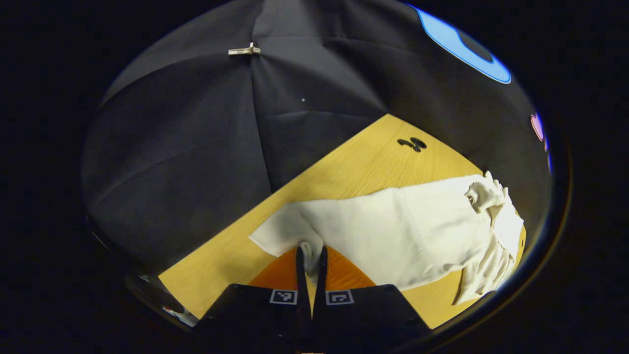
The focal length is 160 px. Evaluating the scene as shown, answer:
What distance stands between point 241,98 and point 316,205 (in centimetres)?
41.6

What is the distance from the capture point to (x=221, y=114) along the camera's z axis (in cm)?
35.9

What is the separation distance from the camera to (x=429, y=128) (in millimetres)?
397

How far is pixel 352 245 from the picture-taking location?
0.563 ft

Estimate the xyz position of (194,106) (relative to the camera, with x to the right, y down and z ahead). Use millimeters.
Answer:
(-323, -226, 285)

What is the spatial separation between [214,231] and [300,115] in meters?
0.613

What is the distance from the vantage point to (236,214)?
0.576 metres

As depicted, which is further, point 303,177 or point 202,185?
point 202,185

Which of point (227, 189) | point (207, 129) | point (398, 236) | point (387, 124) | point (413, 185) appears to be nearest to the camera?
point (398, 236)

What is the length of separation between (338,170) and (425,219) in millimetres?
178

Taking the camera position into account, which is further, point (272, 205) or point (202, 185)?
point (202, 185)

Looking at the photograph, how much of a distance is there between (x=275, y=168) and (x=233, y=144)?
19.6 cm

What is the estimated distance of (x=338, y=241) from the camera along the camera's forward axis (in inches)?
6.84

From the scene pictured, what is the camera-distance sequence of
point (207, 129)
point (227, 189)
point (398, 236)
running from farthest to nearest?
point (227, 189)
point (207, 129)
point (398, 236)

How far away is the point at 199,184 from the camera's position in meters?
0.411

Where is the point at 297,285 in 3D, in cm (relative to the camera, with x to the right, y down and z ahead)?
(-1.1, 7.5, 7.8)

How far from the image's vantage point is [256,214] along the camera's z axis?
0.658 ft

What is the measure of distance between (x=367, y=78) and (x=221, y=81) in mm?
439

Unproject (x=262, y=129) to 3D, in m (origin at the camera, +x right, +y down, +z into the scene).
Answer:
(-0.171, -0.192, 0.474)

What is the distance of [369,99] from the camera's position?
43.5 cm

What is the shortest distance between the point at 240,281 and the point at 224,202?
0.458 meters

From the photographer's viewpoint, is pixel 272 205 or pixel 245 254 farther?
pixel 272 205

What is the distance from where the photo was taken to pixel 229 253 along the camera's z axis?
0.507 ft
